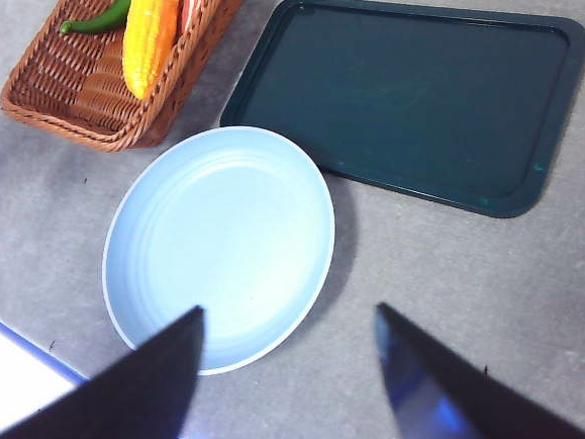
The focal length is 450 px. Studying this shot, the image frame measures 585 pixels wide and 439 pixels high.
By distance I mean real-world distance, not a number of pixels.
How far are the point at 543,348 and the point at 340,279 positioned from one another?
13.0 centimetres

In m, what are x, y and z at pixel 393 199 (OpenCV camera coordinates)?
(0.074, -0.015, 0.336)

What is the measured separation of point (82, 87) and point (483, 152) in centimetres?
40.6

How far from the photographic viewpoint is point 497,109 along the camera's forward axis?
0.330 meters

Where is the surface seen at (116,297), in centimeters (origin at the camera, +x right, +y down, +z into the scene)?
(-13.9, 6.2, 36.1)

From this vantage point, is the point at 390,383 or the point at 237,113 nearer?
the point at 390,383

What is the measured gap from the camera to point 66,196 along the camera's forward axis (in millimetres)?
452

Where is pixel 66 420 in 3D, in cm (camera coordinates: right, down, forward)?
(-3.5, 3.1, 7.1)

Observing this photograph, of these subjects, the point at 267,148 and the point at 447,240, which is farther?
the point at 267,148

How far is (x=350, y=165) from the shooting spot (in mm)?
352

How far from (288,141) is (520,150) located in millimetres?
164

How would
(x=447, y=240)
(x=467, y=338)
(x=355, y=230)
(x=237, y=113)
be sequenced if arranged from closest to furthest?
(x=467, y=338) < (x=447, y=240) < (x=355, y=230) < (x=237, y=113)

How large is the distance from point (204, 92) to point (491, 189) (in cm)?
27.3

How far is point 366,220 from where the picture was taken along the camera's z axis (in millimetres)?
338

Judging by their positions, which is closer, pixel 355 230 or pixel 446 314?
pixel 446 314

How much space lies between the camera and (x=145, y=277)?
385 mm

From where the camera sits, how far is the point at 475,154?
324 mm

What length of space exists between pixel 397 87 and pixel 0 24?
1.820ft

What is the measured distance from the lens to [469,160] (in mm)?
324

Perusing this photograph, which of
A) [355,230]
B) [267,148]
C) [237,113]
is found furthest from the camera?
[237,113]

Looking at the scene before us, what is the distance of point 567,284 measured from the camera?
0.924 feet

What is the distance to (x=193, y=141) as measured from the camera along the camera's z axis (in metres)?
0.381

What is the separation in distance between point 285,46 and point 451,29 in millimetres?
145
